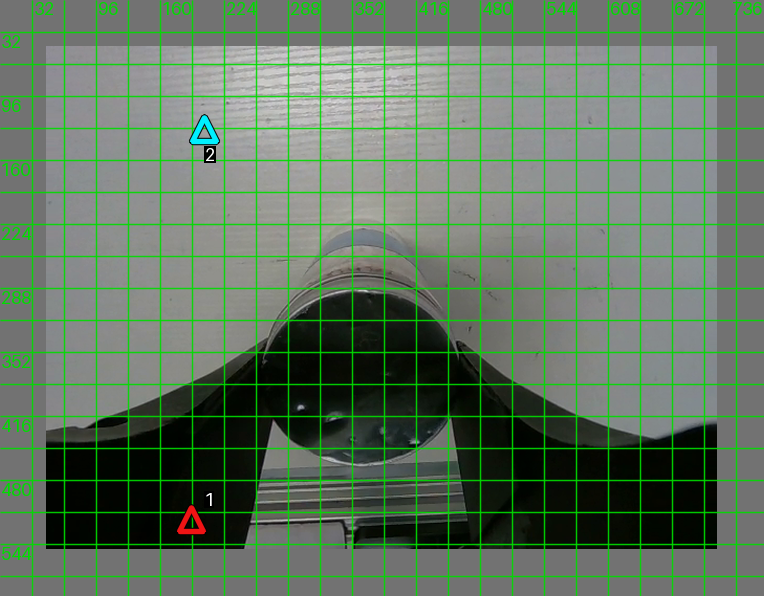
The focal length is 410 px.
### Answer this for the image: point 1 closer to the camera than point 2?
Yes

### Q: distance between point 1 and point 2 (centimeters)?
Approx. 21.7 cm

